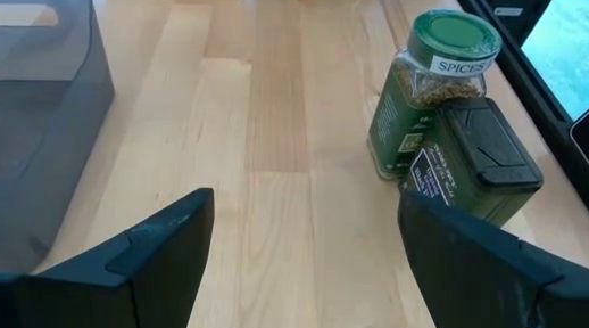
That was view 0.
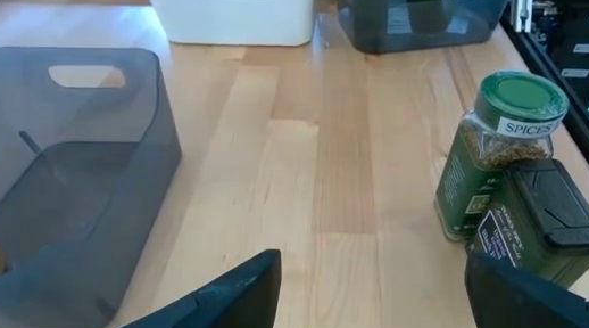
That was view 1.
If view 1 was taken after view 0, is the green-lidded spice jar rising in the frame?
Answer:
no
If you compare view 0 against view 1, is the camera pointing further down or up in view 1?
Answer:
up
